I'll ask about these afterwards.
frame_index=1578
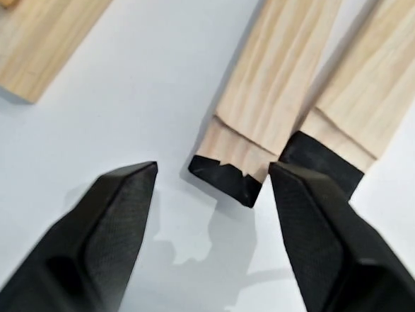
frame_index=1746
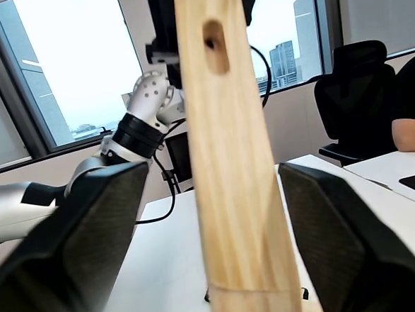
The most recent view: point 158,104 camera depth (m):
0.324
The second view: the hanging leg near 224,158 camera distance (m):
0.089
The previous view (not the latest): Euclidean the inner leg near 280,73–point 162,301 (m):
0.128
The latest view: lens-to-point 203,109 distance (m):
0.094
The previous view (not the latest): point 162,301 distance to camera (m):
0.103
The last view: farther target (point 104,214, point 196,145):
point 196,145
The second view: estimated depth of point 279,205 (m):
0.084
